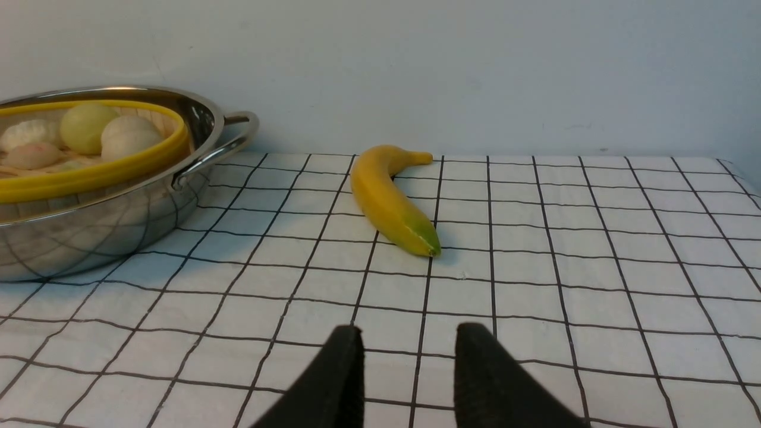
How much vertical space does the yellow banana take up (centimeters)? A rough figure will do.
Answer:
As it sits, the yellow banana is 4 cm tall.
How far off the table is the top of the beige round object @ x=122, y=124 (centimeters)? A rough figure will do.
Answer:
Measured up from the table, the highest point of the beige round object @ x=122, y=124 is at 8 cm.
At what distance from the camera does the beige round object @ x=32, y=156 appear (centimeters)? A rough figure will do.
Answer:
The estimated depth of the beige round object @ x=32, y=156 from the camera is 49 cm.
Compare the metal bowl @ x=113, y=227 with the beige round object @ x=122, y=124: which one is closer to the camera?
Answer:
In the comparison between the metal bowl @ x=113, y=227 and the beige round object @ x=122, y=124, the closer to the camera is the metal bowl.
